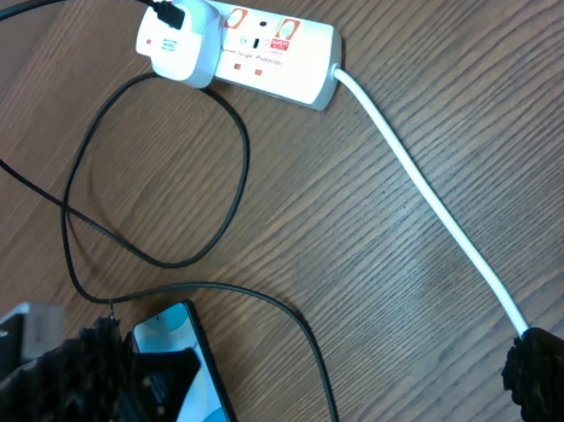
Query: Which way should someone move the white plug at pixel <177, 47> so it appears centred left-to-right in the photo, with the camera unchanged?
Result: Right.
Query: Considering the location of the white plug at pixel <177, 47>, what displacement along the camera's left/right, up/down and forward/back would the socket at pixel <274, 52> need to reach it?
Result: 78 mm left / 3 mm up / 3 mm back.
